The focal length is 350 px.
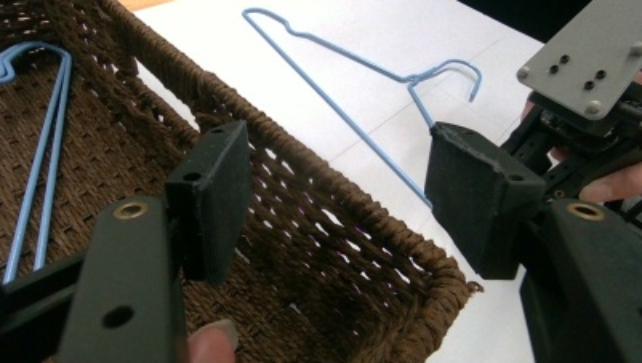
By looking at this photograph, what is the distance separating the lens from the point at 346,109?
1.143ft

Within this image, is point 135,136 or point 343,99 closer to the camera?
point 135,136

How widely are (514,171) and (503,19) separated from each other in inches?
26.60

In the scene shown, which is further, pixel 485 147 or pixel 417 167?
pixel 417 167

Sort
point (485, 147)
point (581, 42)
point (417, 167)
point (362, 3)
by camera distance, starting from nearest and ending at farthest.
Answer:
1. point (485, 147)
2. point (581, 42)
3. point (417, 167)
4. point (362, 3)

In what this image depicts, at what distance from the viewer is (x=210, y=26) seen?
39.6 centimetres

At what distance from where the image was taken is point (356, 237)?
14.1 cm

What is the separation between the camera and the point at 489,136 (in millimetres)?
362

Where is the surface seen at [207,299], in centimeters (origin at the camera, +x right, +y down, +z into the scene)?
(-6.9, 7.2, 20.9)

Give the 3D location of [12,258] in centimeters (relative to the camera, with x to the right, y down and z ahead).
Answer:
(-18.1, 4.5, 20.0)

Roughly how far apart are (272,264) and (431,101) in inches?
10.50

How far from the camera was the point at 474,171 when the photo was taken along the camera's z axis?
8.9 centimetres

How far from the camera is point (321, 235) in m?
0.159

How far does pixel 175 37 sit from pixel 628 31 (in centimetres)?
37.7

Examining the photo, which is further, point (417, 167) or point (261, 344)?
point (417, 167)

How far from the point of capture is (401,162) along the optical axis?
317mm

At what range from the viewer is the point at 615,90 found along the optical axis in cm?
18.2

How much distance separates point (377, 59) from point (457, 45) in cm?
13.6

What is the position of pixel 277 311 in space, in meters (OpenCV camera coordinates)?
(-0.027, 0.080, 0.213)

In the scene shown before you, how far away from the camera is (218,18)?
1.345 feet

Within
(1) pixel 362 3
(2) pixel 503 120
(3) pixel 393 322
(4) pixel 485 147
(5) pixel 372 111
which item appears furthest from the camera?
(1) pixel 362 3

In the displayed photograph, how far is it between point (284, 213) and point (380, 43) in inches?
13.46

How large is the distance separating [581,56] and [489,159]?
160 mm
